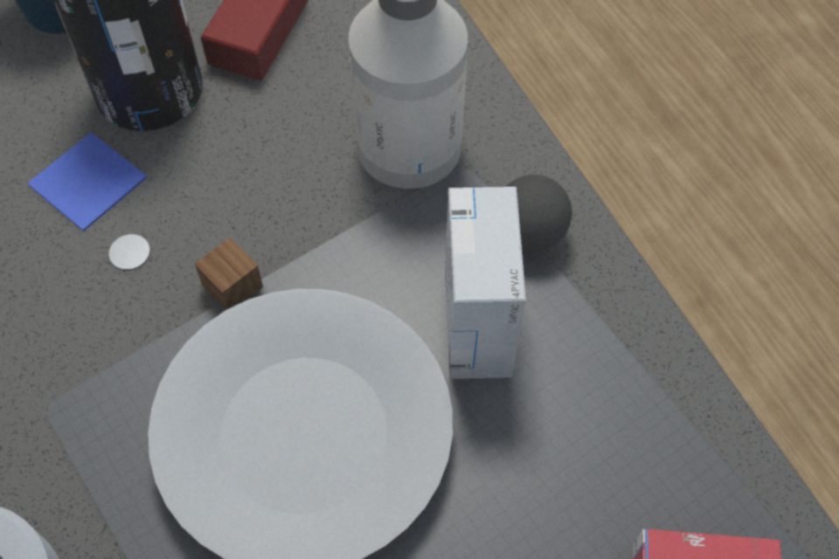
How wide do my fingers need to spread to hold the coin?
0.023 metres, roughly.
What's the depth of the box @ x=483, y=281 in this frame?
Maybe 0.511 metres.
Range to the ball?
That's 0.587 metres.
Checking: how far is the plate from my camera right now?
0.564 metres from the camera.
